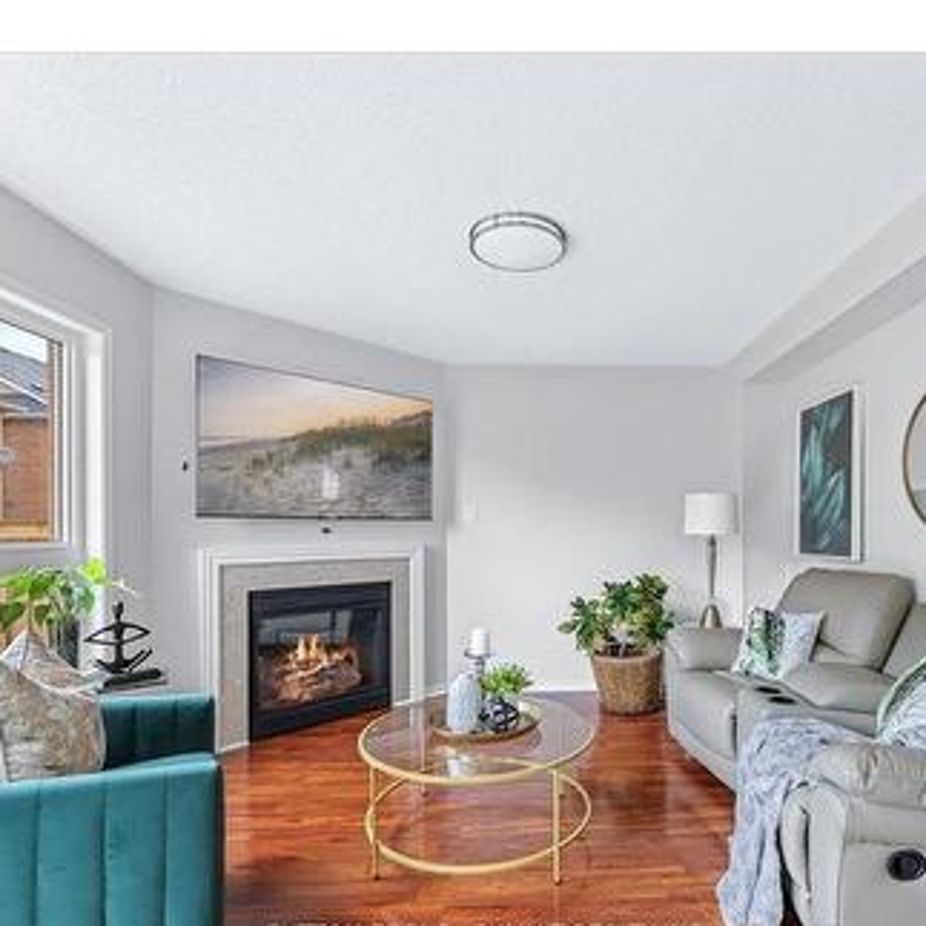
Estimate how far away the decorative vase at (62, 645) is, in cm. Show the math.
Endpoints: (74, 618), (74, 667)
Actual span ≈ 19.2 cm
Span in pixels = 667 − 618 = 49 px
Focal length ≈ 610 px
Distance from the camera = focal length × actual span ÷ span in pixels = 610 × 19.2 ÷ 49 = 239.0 cm
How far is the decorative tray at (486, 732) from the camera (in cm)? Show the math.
Endpoints: (440, 739), (537, 714)
Actual span ≈ 35.0 cm
Span in pixels = √((537 − 440)² + (739 − 714)²) = 100 px
Distance from the camera = focal length × actual span ÷ span in pixels = 610 × 35.0 ÷ 100 = 213.5 cm
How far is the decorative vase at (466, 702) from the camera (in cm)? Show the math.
Endpoints: (466, 670), (462, 735)
Actual span ≈ 22.5 cm
Span in pixels = √((466 − 462)² + (735 − 670)²) = 65 px
Distance from the camera = focal length × actual span ÷ span in pixels = 610 × 22.5 ÷ 65 = 211.2 cm
